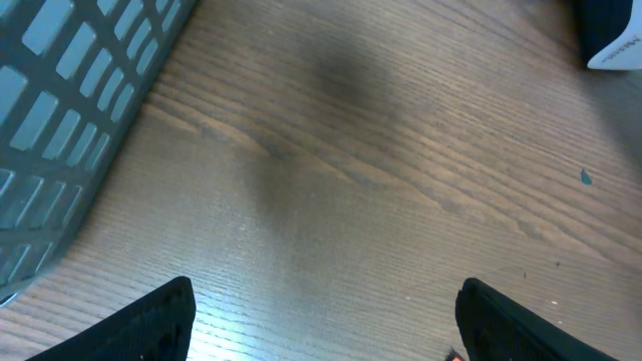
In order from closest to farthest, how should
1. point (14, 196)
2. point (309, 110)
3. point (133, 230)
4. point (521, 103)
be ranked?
1. point (14, 196)
2. point (133, 230)
3. point (309, 110)
4. point (521, 103)

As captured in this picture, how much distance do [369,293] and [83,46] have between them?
25.0 cm

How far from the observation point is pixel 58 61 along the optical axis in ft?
0.453

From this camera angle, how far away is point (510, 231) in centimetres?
30.6

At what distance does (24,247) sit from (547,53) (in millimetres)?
470

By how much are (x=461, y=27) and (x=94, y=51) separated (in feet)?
1.064

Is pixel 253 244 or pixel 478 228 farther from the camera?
pixel 478 228

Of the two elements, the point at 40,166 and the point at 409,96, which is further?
the point at 409,96

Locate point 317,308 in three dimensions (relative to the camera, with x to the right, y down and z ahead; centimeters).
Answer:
(-0.5, 10.3, 26.4)

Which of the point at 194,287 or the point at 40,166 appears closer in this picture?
the point at 40,166

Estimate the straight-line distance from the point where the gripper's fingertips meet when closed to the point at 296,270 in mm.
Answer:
176

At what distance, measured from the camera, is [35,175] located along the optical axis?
0.153 m

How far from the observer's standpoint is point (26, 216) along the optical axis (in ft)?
0.519

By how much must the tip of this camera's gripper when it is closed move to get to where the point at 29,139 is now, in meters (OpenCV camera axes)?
(-0.126, -0.051, 0.044)

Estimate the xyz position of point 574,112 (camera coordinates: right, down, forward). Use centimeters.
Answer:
(26.6, -7.2, 34.2)

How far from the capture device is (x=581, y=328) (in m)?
0.303

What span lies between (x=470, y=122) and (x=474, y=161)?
3.9 cm

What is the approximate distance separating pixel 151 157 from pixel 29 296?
0.418ft

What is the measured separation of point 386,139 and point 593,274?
0.243 meters

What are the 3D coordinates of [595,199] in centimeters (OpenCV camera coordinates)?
(27.8, 1.9, 32.9)

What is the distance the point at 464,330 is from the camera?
0.091 meters

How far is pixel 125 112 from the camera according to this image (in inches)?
8.81

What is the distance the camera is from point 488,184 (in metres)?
0.310

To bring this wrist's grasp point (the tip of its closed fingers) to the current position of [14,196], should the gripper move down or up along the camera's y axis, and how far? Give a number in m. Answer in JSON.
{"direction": "up", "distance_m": 0.027}

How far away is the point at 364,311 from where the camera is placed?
0.885 ft

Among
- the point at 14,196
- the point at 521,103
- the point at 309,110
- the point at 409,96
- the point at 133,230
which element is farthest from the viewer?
the point at 521,103

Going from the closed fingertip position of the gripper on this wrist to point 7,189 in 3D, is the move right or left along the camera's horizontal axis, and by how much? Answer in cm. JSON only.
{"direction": "left", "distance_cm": 13.4}
